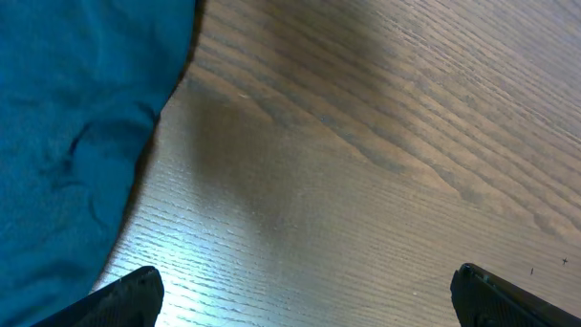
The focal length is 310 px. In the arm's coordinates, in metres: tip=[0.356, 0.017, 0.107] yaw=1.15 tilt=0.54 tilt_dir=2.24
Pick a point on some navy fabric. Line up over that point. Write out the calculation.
Navy fabric: at (66, 124)
Spot straight below the gripper: (258, 225)
Offset right in the image ≈ -0.101 m
Offset up in the image ≈ 0.057 m
Image right, in the arm's axes = (cos(yaw), sin(yaw)) = (cos(1.15), sin(1.15)) = (0.408, 0.913)
Image up, in the arm's axes = (-sin(yaw), cos(yaw)) = (-0.913, 0.408)
Move = offset right · image right + offset up · image up = -0.101 · (0.408, 0.913) + 0.057 · (-0.913, 0.408) = (-0.093, -0.069) m
Goal = tip + move = (0.356, 0.017) + (-0.093, -0.069) = (0.263, -0.052) m
Length of the move = √((-0.093)² + (-0.069)²) = 0.116 m
Lined up before moving (within 0.02 m)? 0.116 ≥ 0.02, so no
